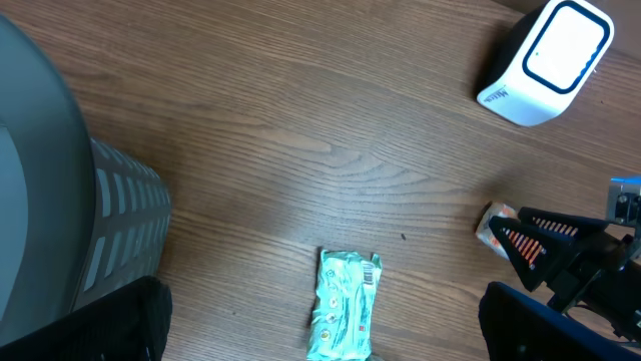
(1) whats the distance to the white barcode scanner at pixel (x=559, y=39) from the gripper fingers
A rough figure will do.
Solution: Approximately 42 centimeters.
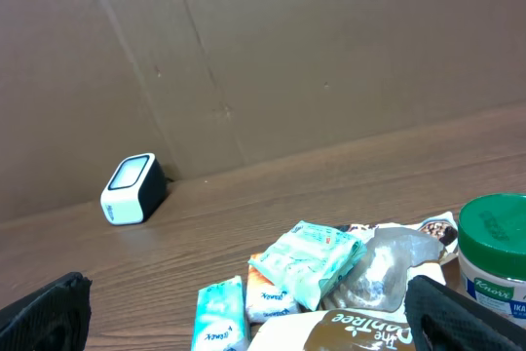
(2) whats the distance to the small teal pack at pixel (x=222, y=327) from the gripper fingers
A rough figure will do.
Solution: Approximately 22 centimeters.
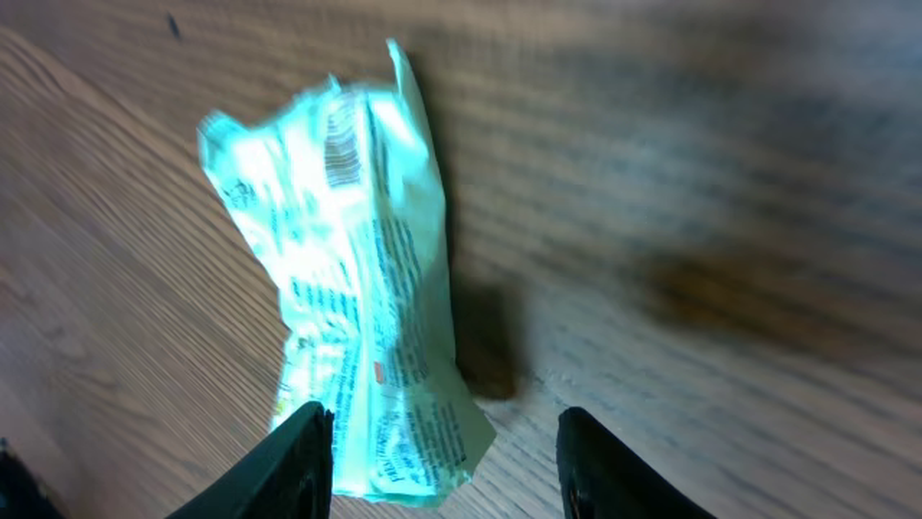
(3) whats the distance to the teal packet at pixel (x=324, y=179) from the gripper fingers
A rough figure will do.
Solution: Approximately 7 centimeters.
